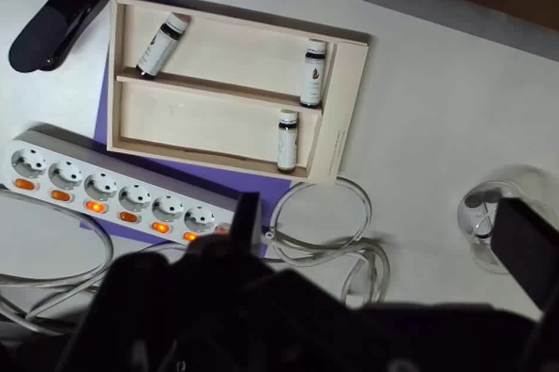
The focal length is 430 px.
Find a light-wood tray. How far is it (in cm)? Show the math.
Position in the image: (194, 117)
Edges: (109, 69), (353, 108)
Apparent size = √((353 − 109)² + (108 − 69)²) = 247 px
True size ≈ 28.6 cm
Depth = focal length × true size / apparent size = 430 × 28.6 / 247 = 49.8 cm
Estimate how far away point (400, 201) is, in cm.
62.1
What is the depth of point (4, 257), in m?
0.606
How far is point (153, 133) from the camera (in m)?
0.554
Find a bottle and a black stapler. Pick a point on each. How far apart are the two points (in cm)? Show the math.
Bottle: at (170, 31), depth ≈ 48.4 cm
Black stapler: at (44, 42), depth ≈ 44.3 cm
Offset across the image ≈ 11.9 cm
Depth offset = 48.4 − 44.3 = 4.1 cm
Total distance = √(offset across the image² + depth offset²) = √(11.9² + 4.1²) = 12.6 cm
